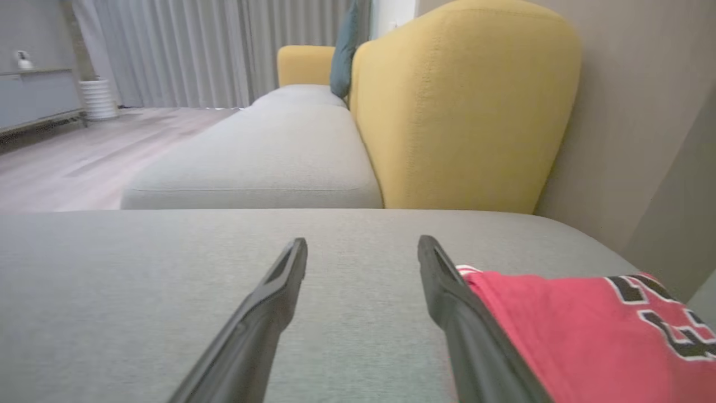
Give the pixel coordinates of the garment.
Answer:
(575,330)

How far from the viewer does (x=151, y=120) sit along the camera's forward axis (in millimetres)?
2686

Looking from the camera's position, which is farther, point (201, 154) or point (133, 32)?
point (133, 32)

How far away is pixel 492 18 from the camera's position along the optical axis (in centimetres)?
40.9

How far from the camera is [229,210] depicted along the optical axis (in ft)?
1.357

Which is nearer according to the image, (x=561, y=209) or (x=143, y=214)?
(x=143, y=214)

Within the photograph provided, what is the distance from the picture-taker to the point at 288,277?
9.1cm

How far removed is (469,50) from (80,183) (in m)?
1.853

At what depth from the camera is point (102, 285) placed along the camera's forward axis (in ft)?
0.808

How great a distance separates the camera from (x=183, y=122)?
2614 mm

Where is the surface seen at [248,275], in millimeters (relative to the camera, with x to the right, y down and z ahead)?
(-106, 49, 265)

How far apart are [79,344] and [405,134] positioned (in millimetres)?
502

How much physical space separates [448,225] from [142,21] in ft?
13.896

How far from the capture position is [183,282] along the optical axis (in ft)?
0.827

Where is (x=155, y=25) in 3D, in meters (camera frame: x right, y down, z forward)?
(-2.270, -2.220, 2.945)

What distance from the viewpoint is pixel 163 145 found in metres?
1.965

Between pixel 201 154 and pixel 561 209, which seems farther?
pixel 201 154

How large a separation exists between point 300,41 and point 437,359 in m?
3.774
